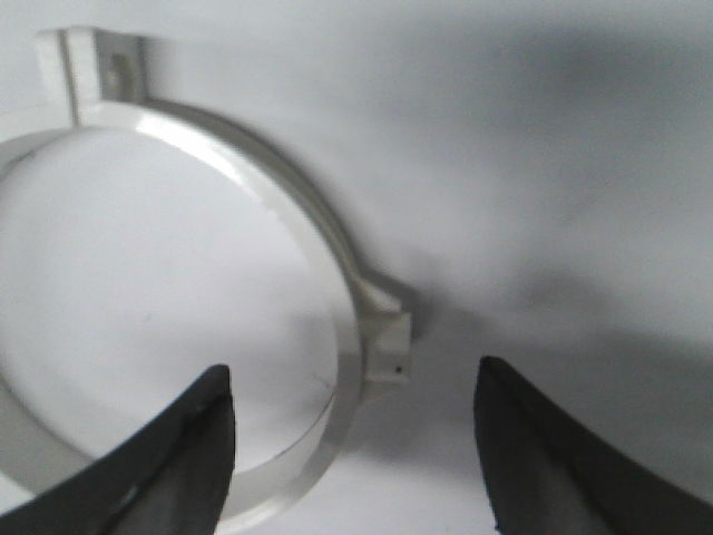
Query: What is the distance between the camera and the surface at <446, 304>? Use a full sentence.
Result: The depth at the surface at <446, 304> is 14.3 centimeters.
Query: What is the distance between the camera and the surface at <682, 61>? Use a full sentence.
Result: The depth at the surface at <682, 61> is 12.0 centimeters.
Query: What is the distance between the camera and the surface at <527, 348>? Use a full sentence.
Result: The depth at the surface at <527, 348> is 14.3 centimeters.
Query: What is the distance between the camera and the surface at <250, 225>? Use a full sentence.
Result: The depth at the surface at <250, 225> is 14.5 centimeters.
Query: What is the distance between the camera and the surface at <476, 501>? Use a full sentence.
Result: The depth at the surface at <476, 501> is 15.9 centimeters.
